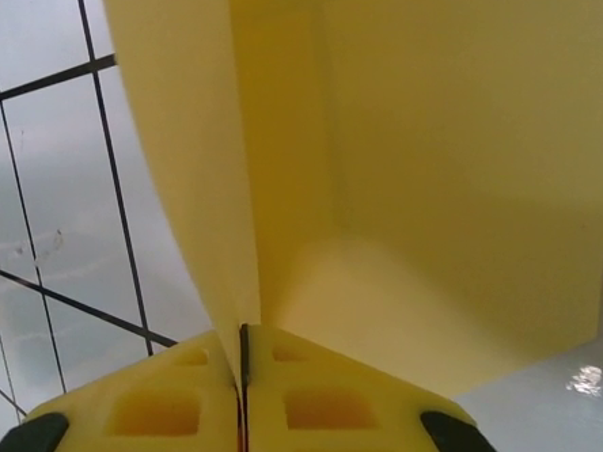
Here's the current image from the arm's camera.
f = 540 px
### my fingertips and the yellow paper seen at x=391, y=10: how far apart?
6.9 cm

